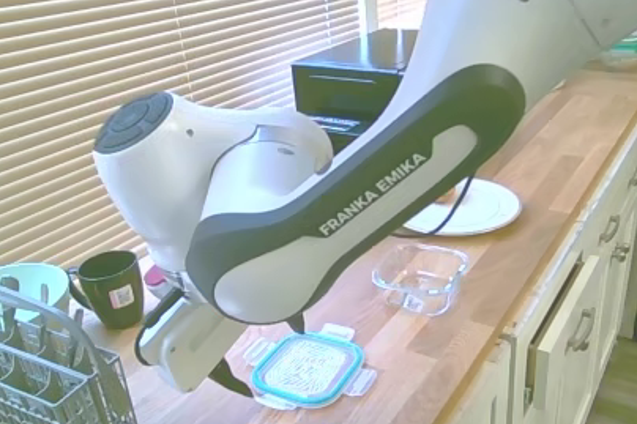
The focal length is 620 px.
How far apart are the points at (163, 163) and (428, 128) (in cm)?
21.0
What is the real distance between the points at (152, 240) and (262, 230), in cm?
15.3
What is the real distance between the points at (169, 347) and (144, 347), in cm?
2.1
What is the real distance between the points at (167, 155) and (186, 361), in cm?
21.4
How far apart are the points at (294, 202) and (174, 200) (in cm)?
12.7
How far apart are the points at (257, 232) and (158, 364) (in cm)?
23.8
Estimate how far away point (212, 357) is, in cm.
59.9
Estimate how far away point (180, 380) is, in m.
0.573
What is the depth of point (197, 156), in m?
0.471
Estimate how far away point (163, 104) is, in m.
0.467
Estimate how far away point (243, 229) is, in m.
0.403
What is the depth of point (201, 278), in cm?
41.9
